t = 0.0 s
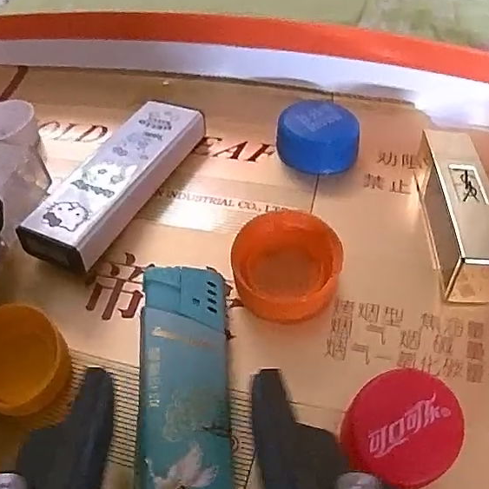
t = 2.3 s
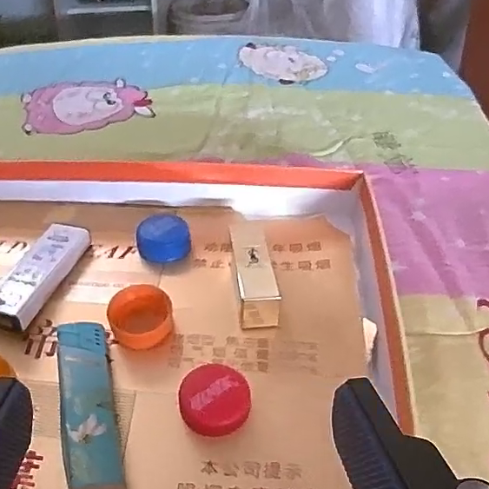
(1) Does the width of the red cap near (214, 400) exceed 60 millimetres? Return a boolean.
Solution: False
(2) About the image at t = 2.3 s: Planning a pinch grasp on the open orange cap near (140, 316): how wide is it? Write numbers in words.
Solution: Thirty-one millimetres.
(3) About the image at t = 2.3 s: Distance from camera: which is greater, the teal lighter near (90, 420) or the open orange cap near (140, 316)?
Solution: The open orange cap.
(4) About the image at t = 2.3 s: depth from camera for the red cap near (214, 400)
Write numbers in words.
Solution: Two hundred seven millimetres.
